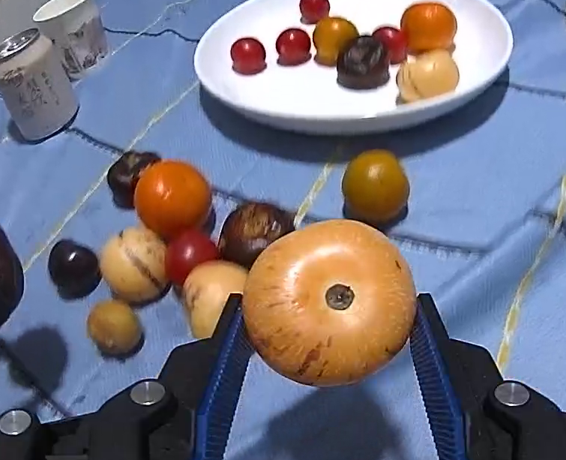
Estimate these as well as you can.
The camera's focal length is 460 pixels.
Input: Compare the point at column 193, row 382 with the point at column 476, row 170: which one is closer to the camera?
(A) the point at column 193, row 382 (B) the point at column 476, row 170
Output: (A)
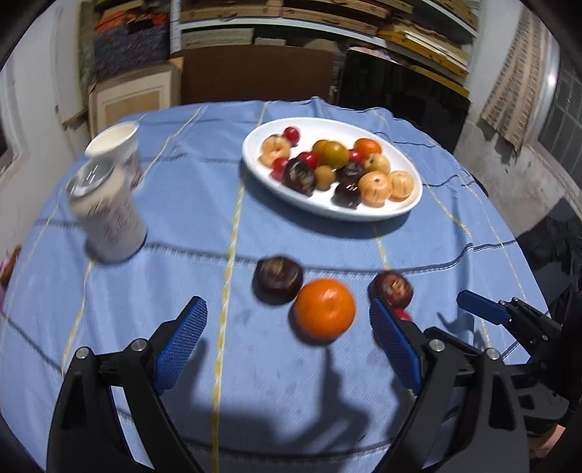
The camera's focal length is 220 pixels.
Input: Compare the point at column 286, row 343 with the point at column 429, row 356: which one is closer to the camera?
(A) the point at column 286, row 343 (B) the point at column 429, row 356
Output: (B)
